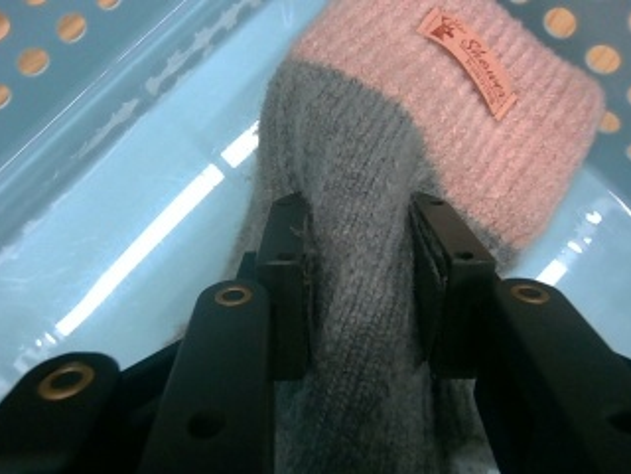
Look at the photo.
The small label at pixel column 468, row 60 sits 11 centimeters from the camera.
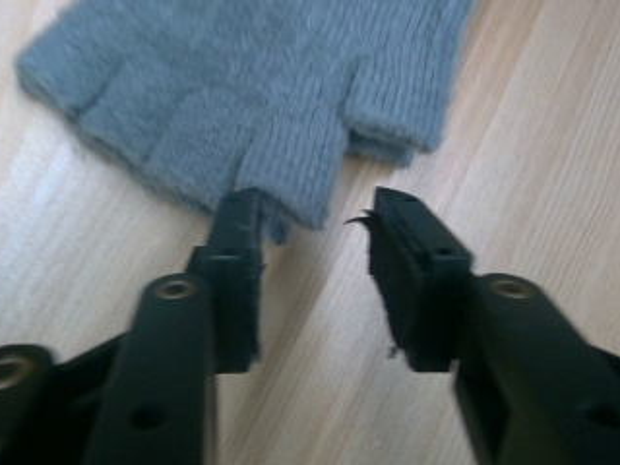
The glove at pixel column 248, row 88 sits 13 centimeters from the camera.
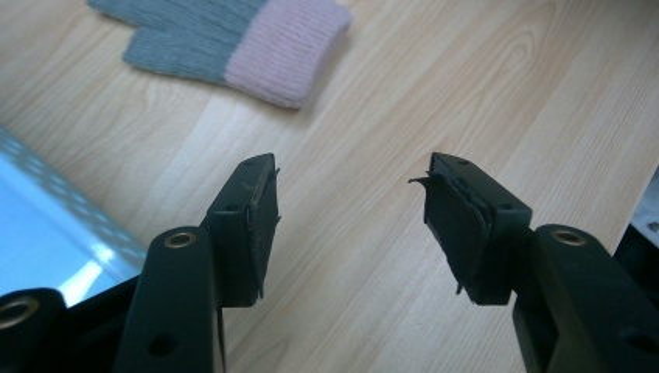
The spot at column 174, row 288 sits 6 centimeters from the camera.
